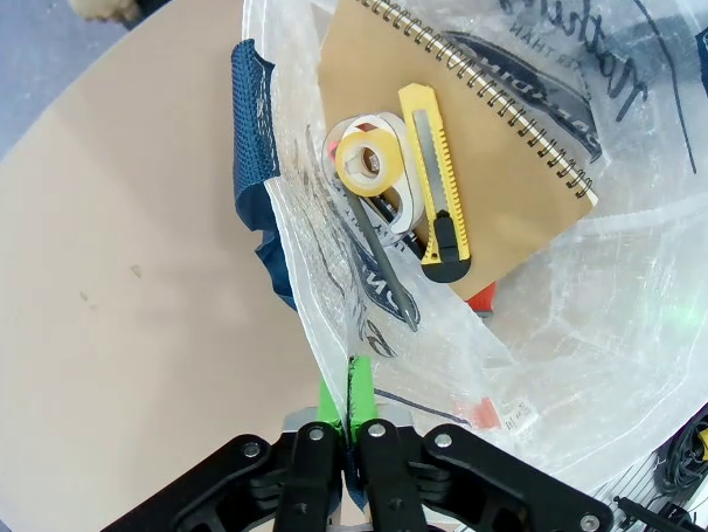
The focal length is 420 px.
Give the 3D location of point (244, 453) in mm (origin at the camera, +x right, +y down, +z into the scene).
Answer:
(-27, 46, 96)

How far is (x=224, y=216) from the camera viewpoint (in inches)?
13.54

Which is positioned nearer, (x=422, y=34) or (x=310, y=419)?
(x=310, y=419)

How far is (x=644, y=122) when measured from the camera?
0.621 feet

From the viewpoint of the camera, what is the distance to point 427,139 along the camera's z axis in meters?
0.262

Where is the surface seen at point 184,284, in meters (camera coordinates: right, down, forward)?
(-0.144, 0.015, 0.340)

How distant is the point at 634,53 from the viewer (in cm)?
17.6

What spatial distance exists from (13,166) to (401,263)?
377mm

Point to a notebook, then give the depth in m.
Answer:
(477, 165), 0.257 m

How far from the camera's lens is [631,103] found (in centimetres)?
19.4

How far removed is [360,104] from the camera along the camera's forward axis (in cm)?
28.5

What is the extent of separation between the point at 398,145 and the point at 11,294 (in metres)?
0.377

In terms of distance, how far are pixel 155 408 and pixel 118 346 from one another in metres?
0.065

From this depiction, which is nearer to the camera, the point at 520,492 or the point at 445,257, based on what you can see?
the point at 520,492

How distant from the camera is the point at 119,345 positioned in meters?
0.331

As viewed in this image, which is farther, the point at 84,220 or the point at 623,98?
the point at 84,220

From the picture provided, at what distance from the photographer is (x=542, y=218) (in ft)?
0.814

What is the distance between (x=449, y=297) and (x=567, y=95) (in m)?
0.171
